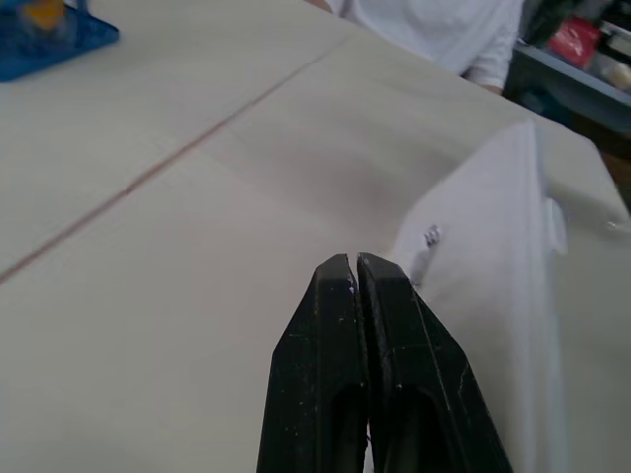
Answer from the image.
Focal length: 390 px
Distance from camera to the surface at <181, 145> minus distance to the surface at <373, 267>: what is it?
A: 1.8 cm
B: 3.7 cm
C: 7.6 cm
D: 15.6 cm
D
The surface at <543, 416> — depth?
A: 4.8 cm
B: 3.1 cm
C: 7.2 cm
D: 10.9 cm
C
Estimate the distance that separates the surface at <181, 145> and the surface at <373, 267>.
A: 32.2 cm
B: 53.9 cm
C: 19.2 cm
C
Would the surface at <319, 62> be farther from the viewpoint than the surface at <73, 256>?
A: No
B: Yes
B
